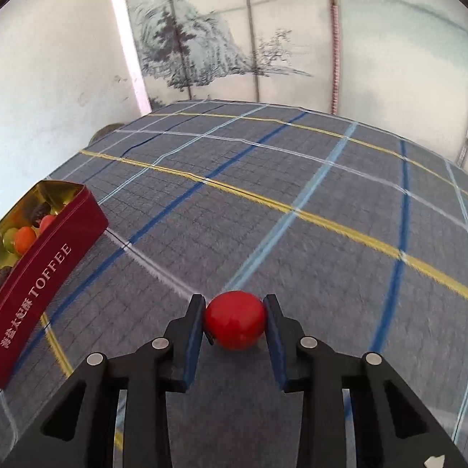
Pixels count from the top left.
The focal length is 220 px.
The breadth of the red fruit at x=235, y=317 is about 0.030 metres.
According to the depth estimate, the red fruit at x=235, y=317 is 0.101 metres from the camera.
